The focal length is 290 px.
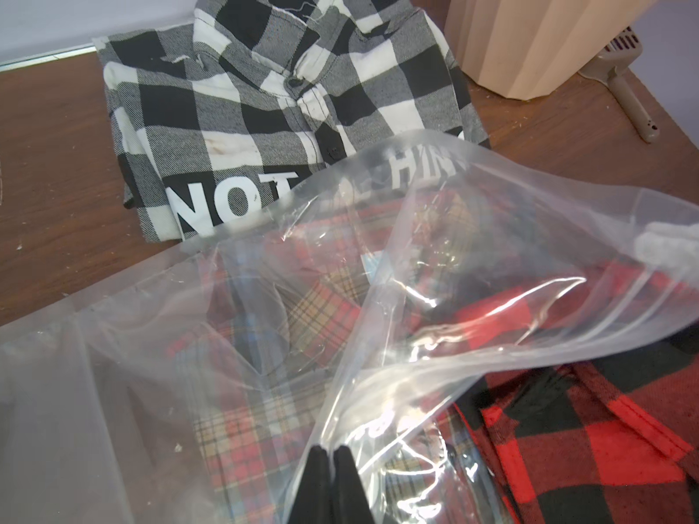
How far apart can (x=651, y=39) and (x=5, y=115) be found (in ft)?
2.37

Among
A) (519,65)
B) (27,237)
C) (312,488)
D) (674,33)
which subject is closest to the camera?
(312,488)

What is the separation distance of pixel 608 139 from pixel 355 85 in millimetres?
307

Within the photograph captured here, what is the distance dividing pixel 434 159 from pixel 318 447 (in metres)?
0.25

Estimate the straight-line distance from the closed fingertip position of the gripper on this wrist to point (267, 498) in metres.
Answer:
0.13

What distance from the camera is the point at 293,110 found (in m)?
0.27

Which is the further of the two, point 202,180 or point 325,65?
point 325,65

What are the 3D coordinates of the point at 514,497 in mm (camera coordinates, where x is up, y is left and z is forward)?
(-134, -99, 179)

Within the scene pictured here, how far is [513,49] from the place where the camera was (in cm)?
30.9

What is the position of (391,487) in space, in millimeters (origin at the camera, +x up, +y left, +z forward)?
(-136, -27, 183)

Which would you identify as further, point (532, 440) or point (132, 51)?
point (132, 51)

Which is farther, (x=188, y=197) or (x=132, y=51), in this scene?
(x=132, y=51)

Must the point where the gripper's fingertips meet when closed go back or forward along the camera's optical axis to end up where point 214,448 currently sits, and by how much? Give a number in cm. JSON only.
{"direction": "forward", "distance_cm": 8.9}

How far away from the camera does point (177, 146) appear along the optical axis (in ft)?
0.68

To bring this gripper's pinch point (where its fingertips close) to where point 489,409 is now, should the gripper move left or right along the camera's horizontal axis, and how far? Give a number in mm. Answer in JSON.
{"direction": "right", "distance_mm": 96}

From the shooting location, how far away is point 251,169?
8.72 inches

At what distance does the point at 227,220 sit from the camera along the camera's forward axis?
212 mm

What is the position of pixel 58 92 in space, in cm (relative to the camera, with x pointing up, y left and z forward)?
(14.3, 26.2, 25.2)

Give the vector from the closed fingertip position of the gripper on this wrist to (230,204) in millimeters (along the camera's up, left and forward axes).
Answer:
(95, 80, 121)

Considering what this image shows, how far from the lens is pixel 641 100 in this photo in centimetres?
40.3

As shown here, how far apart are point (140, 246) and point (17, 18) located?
23.1cm

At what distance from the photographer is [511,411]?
188 mm

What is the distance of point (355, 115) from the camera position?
0.892 ft

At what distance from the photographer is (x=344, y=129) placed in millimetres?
267

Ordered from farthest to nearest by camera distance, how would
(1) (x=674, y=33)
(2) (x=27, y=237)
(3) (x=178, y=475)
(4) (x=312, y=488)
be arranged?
(1) (x=674, y=33), (2) (x=27, y=237), (3) (x=178, y=475), (4) (x=312, y=488)

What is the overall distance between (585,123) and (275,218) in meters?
0.38

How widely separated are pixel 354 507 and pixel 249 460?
0.518ft
